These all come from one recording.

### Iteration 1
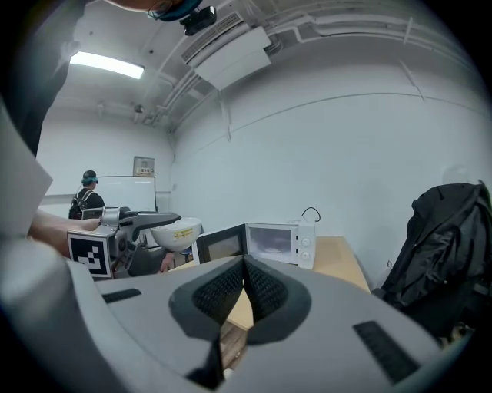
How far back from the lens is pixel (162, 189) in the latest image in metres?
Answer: 2.19 m
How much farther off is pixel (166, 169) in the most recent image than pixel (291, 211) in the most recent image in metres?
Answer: 1.18 m

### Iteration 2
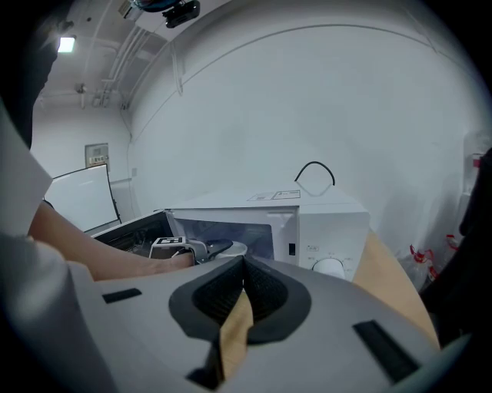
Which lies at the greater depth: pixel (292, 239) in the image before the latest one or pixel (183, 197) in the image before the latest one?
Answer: pixel (183, 197) in the image before the latest one
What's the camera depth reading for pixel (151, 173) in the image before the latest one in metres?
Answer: 2.01 m

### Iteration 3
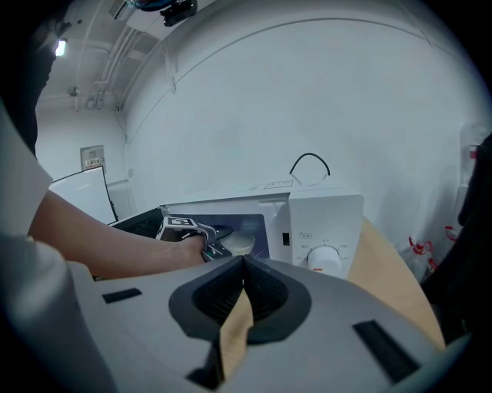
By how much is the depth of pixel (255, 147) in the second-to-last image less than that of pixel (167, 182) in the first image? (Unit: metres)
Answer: 1.60 m
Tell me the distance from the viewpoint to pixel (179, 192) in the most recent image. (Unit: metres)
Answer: 1.06 m
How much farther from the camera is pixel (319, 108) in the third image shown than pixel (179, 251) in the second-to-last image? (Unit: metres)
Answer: 0.27 m
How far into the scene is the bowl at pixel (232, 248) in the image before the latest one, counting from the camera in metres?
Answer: 0.28 m
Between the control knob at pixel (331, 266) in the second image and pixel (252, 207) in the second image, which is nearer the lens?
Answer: the control knob at pixel (331, 266) in the second image
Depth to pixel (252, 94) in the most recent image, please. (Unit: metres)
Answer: 0.57 m
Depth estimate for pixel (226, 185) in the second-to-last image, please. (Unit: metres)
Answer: 0.83 m
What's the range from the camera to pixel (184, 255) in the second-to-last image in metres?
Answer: 0.18 m
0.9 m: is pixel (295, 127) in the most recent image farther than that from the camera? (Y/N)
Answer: N
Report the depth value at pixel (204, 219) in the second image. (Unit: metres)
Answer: 0.23 m
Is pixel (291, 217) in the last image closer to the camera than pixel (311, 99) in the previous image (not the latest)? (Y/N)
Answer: Y
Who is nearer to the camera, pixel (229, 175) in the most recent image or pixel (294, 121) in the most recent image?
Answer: pixel (294, 121) in the most recent image
